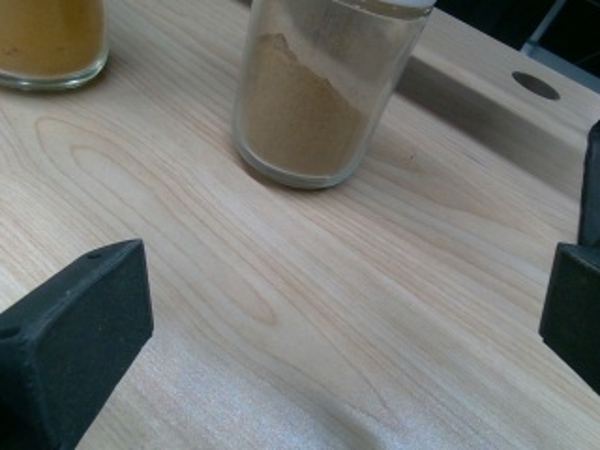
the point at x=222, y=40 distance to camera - 19.9 cm
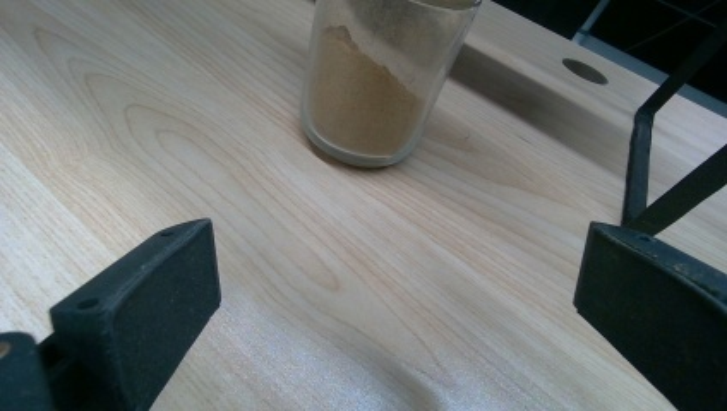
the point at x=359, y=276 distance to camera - 10.6 cm
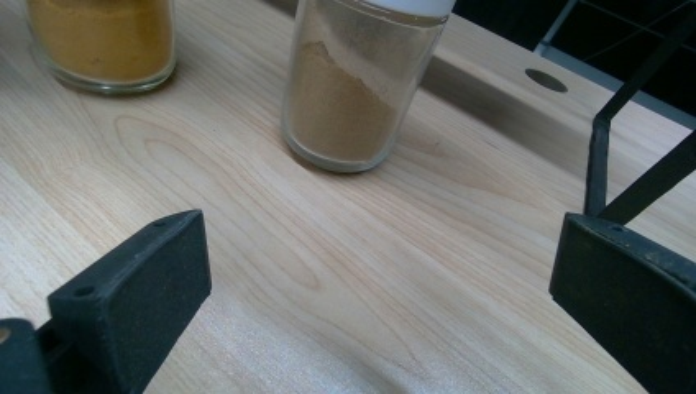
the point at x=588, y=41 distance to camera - 106.3 cm
